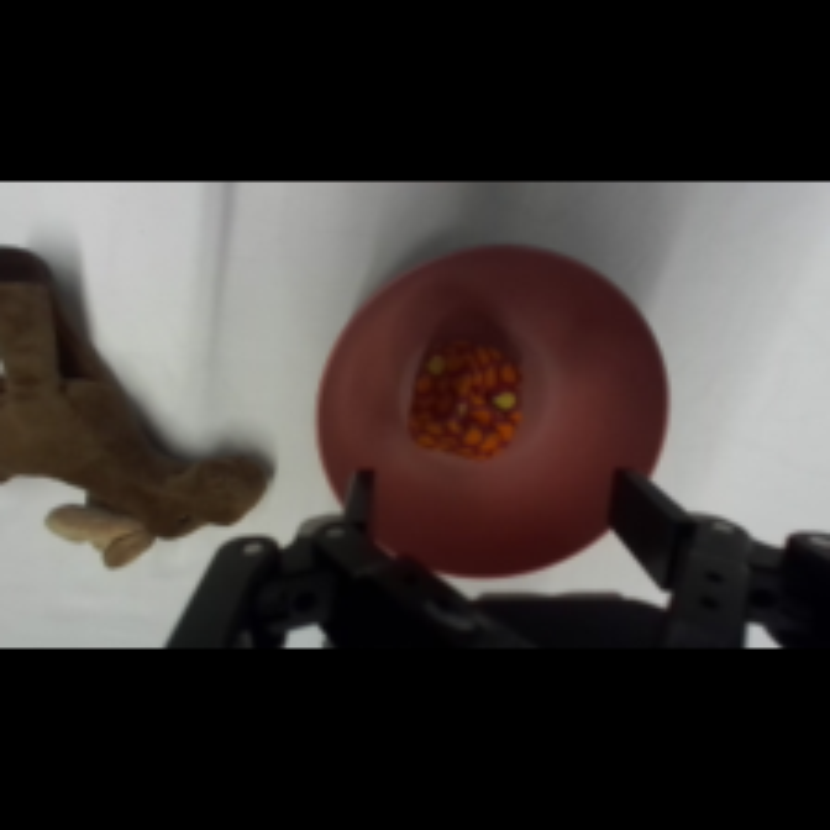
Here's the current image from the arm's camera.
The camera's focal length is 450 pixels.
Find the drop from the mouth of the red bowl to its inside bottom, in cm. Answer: 5.3 centimeters
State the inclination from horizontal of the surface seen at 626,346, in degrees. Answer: 63 deg
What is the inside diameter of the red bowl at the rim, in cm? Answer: 16.2 centimeters
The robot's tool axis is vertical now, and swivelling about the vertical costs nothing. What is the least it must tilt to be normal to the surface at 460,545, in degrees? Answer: 62 deg
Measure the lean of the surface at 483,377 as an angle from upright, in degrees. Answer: 65 deg
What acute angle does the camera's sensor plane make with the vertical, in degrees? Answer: 74 deg
